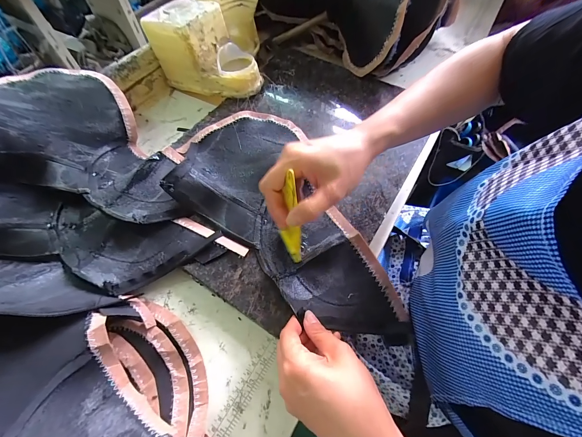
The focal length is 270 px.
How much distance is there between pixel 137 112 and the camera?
1.717 feet

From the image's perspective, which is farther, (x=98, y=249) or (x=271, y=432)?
(x=98, y=249)

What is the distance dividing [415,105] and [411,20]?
0.891 feet

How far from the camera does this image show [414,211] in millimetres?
509

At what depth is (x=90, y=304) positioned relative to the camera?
29.1 cm

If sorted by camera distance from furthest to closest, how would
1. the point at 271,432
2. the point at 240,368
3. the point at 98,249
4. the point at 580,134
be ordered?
the point at 98,249 → the point at 240,368 → the point at 271,432 → the point at 580,134

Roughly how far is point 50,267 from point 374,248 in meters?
0.428

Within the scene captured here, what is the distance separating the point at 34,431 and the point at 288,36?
0.694 metres

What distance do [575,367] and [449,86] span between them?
0.874 ft

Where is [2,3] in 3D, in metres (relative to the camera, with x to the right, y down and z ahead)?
(-1.166, -0.868, 1.077)

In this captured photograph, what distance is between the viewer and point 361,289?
0.326m

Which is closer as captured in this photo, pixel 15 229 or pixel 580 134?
pixel 580 134

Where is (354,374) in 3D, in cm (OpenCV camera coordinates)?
(5.3, 13.0, 22.2)

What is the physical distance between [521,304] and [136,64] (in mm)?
649

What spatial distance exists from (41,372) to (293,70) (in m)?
0.577

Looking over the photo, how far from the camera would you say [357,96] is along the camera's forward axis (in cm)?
49.6

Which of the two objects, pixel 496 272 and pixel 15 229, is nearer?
pixel 496 272

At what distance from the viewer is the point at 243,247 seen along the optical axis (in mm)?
353

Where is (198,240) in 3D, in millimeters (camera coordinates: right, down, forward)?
(-122, 30, 351)

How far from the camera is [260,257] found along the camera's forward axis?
13.65 inches

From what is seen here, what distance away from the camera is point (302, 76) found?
0.526m

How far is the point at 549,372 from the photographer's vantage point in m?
0.159

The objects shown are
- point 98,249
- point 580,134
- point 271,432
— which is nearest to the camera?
point 580,134
